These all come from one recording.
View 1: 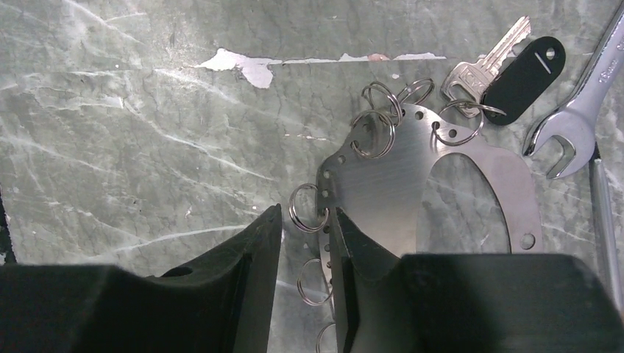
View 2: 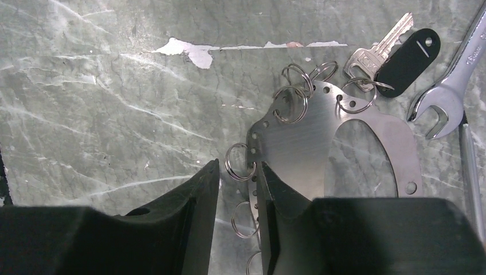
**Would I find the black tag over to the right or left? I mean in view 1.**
right

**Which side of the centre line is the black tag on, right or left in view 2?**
right

